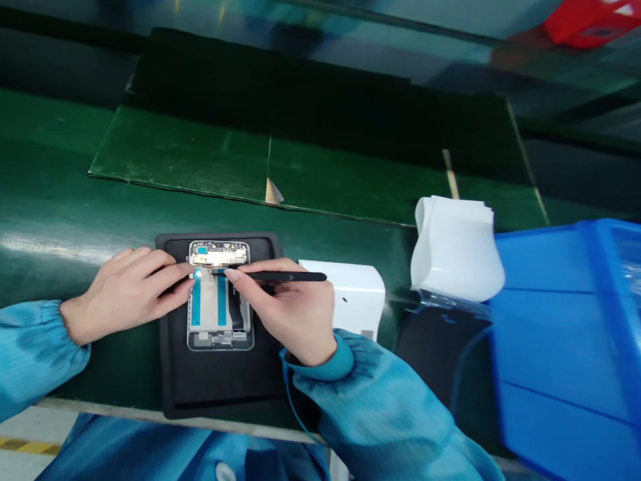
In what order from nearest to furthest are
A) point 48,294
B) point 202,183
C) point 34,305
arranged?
1. point 34,305
2. point 48,294
3. point 202,183

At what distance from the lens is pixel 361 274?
1.179 feet

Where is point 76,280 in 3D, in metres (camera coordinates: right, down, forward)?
(-0.246, 0.066, 0.148)

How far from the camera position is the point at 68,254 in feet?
0.471

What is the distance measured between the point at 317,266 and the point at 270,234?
3.36 inches

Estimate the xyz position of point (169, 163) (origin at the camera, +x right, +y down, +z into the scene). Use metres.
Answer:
(-0.176, -0.142, 0.239)

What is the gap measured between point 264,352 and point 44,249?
11.88 inches

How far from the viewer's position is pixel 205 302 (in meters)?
0.228

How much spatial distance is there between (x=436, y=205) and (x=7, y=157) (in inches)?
24.08

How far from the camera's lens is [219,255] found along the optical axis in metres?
0.247

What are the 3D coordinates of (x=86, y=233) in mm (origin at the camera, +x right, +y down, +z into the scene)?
(-249, -9, 160)

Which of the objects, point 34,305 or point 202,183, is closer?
point 34,305

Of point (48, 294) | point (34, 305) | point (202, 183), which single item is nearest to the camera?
point (34, 305)

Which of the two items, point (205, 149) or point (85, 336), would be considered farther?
point (205, 149)

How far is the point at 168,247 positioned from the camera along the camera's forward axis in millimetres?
212

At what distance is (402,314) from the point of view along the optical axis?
15.85 inches

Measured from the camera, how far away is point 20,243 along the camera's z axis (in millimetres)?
110

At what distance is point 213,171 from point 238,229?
115mm

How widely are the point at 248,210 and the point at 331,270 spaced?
14.8cm

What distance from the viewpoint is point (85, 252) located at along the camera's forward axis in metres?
0.157

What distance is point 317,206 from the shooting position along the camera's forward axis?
35.7 cm

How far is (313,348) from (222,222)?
0.197 meters
